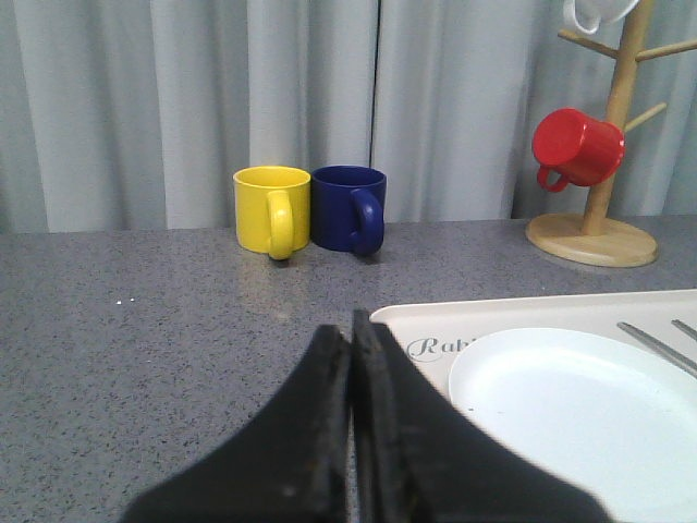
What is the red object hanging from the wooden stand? It is a red mug.
Am I right that the spot at <401, 230> is closer to the camera than the spot at <279, 363>, or not? No.
Work out how far the spot at <267, 507> is from the camera's viewpoint. Report lengths in meters. I'd estimate 0.055 m.
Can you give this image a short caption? Colorful mugs and a white dish sit on a speckled gray surface in front of a pale curtain.
Is the spot at <663, 270> nearer to the point the photo was taken from than the spot at <109, 378>? No.
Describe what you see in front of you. I see a speckled gray tabletop with a yellow mug and a dark blue mug side by side, a wooden rack holding a red mug and a white one, and a round white dish on a pale mat, with my dark gripper in the foreground.
